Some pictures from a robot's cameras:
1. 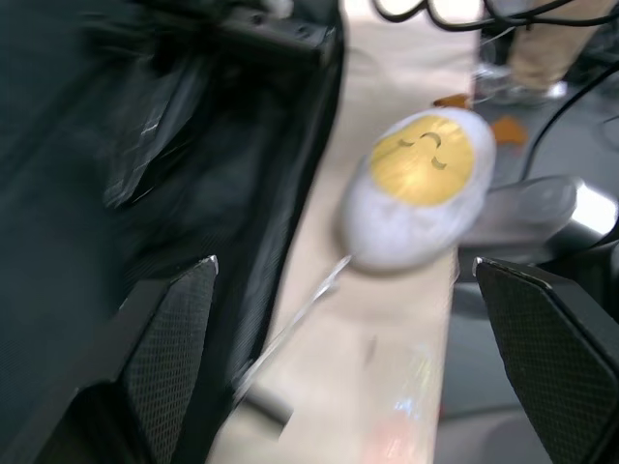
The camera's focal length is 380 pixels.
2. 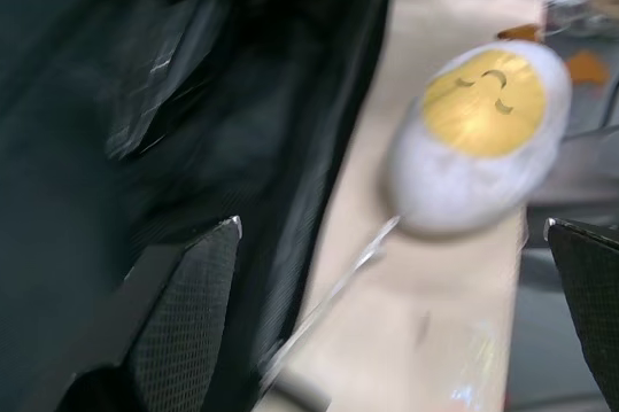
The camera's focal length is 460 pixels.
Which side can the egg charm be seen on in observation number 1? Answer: Right.
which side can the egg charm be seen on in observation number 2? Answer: Right.
